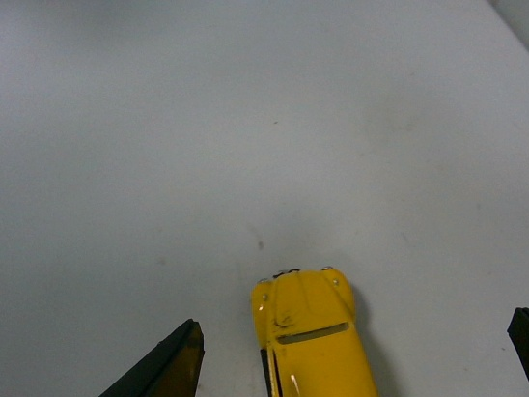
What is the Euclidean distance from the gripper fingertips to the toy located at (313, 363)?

about 5.7 centimeters

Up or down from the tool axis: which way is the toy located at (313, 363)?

down

